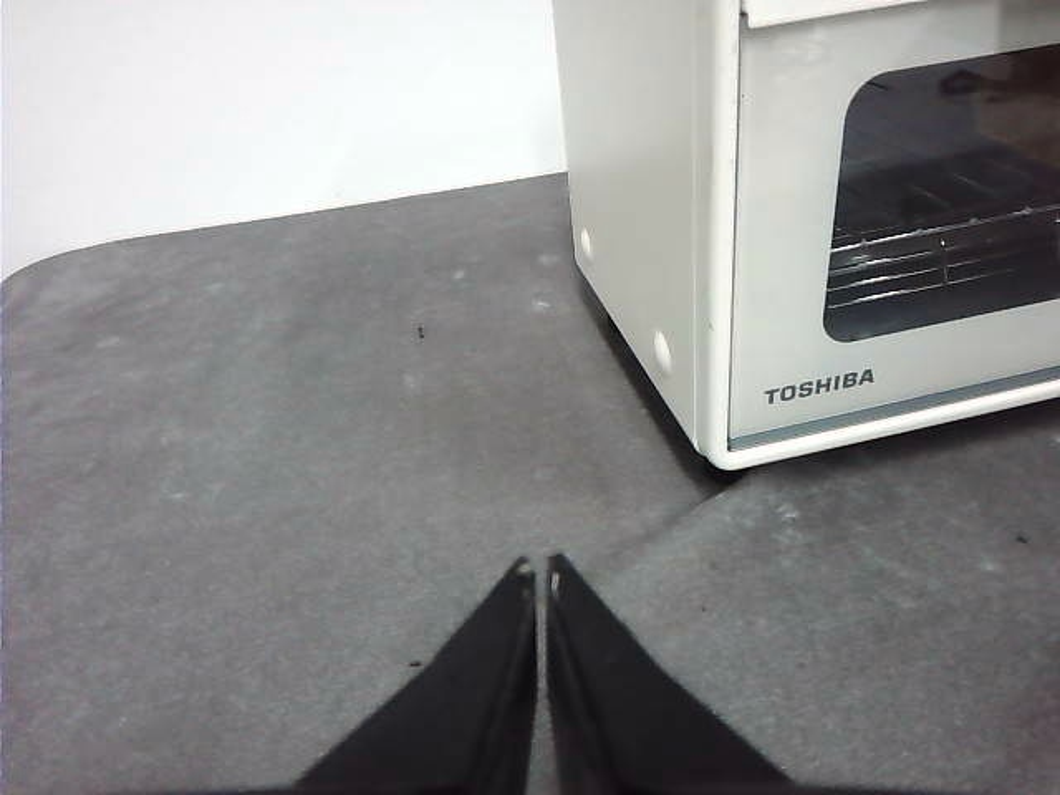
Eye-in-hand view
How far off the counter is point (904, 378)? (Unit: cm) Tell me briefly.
It's 5.1 centimeters up.
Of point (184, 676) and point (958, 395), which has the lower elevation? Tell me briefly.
It's point (184, 676).
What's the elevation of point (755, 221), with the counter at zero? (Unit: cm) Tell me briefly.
It's 12.3 centimeters up.
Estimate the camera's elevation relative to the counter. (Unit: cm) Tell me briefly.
It's 20.9 centimeters up.
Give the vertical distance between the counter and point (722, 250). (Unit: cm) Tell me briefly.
Its height is 11.6 centimeters.
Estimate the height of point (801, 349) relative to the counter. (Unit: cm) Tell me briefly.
Its height is 7.3 centimeters.
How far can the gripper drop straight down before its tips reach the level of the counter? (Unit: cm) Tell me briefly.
I'd estimate 11.5 centimeters.
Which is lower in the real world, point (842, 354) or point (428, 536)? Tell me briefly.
Point (428, 536) is lower.
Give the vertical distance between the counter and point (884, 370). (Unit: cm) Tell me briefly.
It's 5.7 centimeters up.
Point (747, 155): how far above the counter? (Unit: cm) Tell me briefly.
It's 14.4 centimeters up.
